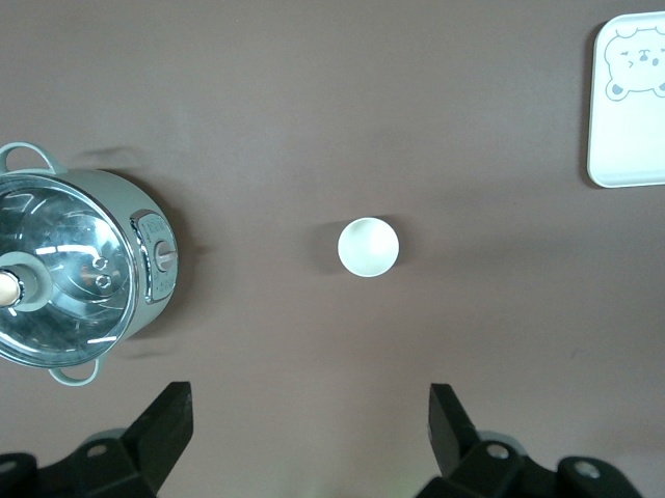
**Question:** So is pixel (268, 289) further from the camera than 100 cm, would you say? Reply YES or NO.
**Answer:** NO

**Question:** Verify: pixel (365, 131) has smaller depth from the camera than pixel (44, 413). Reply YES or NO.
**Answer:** YES

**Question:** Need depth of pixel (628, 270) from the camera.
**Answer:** Approximately 59.3 cm

